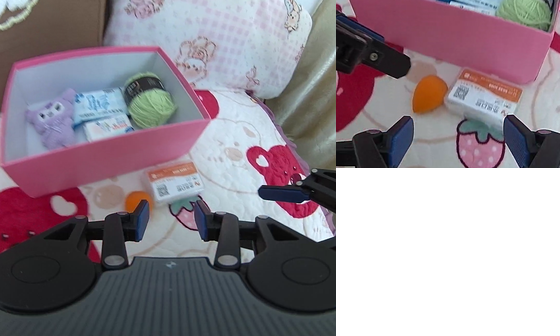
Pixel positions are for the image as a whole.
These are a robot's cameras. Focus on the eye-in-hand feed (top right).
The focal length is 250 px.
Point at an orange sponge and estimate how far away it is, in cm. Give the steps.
Pixel: (426, 92)
Edge pixels: (422, 114), (436, 75)
Span in the image = √((436 - 422)² + (114 - 75)²) = 41 px
Physical span ≈ 5.1 cm
Depth = focal length × physical span / span in the image = 250 × 5.1 / 41 = 31.1 cm
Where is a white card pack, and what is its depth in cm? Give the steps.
Pixel: (483, 97)
Edge pixels: (453, 85), (514, 112)
Span in the image = √((514 - 453)² + (112 - 85)²) = 67 px
Physical span ≈ 8.1 cm
Depth = focal length × physical span / span in the image = 250 × 8.1 / 67 = 30.2 cm
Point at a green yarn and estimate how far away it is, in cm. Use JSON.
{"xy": [526, 4], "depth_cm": 32.9}
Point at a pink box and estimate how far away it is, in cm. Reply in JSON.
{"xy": [460, 34], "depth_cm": 30.0}
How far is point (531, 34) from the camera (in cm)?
25.4
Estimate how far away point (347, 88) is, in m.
0.34
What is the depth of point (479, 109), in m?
0.28
